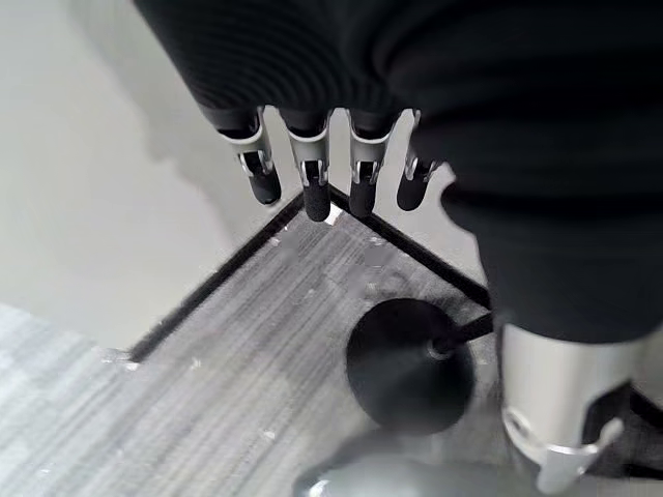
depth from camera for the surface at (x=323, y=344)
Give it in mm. 676 millimeters
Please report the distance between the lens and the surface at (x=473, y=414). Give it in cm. 65.7 centimeters
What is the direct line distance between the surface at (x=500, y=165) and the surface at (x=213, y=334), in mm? 690 millimeters
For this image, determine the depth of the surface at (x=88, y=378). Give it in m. 0.626 meters
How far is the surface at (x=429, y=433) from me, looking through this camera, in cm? 63.1 centimeters
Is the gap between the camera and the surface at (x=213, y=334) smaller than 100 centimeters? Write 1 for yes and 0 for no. 1
